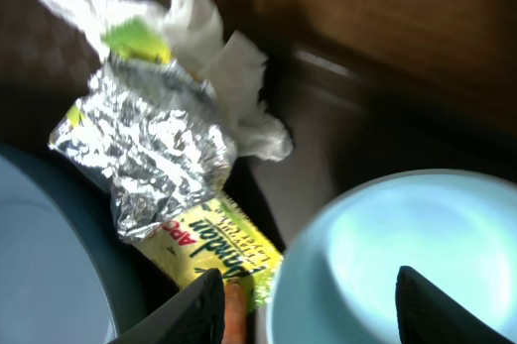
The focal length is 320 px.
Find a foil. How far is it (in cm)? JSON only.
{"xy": [143, 138], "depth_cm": 12.8}
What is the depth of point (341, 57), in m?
0.16
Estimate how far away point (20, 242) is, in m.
0.19
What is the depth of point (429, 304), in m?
0.07
